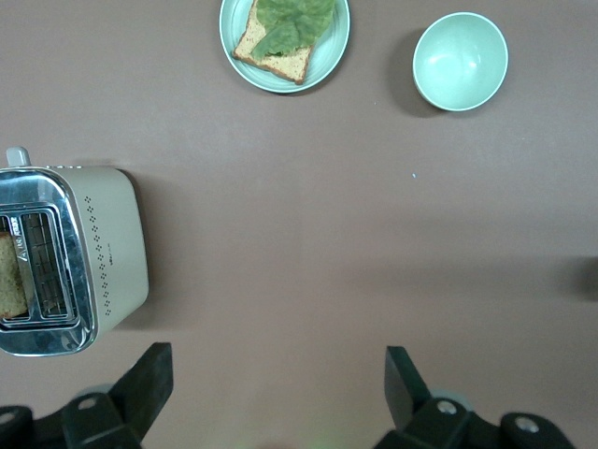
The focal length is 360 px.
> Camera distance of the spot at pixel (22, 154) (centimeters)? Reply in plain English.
The range from the camera to the spot at pixel (22, 154) is 49.2cm.
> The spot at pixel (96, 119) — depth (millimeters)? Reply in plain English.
The range from the camera to the spot at pixel (96, 119) is 600mm.
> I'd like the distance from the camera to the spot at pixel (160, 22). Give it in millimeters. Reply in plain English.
The depth of the spot at pixel (160, 22) is 571mm.
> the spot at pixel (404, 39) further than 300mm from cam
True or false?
true
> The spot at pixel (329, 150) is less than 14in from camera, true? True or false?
false
